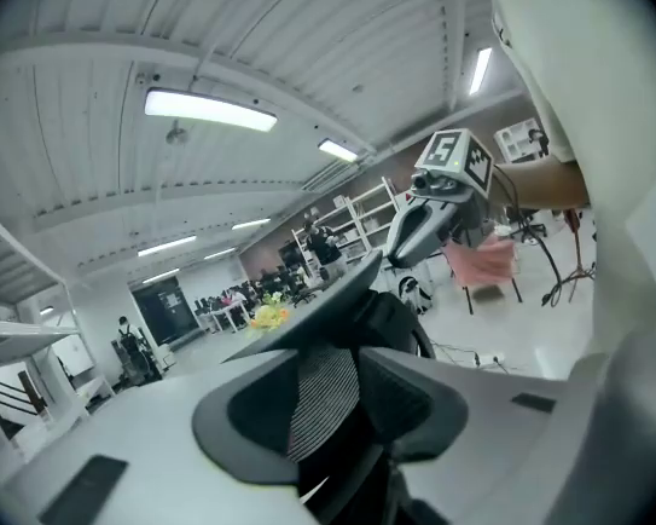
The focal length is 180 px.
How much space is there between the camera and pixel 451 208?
20.1 cm

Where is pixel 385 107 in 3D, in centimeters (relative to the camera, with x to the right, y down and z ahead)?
(100.0, -262.2, 245.4)

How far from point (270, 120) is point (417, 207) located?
6.270ft

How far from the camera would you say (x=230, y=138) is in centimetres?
186.0

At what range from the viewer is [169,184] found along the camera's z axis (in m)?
1.960

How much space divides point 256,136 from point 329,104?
1.075 meters

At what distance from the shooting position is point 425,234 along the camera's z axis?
0.697 feet

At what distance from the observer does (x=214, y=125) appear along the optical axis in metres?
1.510

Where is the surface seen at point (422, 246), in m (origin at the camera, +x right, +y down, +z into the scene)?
(0.119, -0.020, 0.216)

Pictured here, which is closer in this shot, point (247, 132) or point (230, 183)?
point (247, 132)

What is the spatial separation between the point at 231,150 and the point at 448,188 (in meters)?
2.812

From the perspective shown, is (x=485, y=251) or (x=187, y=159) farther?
(x=187, y=159)

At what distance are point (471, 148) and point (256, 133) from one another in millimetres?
2666

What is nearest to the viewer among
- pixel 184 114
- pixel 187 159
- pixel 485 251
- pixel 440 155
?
pixel 440 155

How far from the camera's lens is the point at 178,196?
2103mm

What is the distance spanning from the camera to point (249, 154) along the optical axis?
239.4 centimetres

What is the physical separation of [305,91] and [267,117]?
27.65 inches

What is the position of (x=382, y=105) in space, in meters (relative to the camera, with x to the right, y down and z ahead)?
(0.920, -2.590, 2.405)

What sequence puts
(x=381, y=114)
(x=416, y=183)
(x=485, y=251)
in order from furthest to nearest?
(x=381, y=114), (x=485, y=251), (x=416, y=183)

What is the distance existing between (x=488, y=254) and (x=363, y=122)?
290.9 centimetres

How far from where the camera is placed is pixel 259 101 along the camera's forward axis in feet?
4.855

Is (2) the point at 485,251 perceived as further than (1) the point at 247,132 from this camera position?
No

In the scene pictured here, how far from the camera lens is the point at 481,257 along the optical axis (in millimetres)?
1364
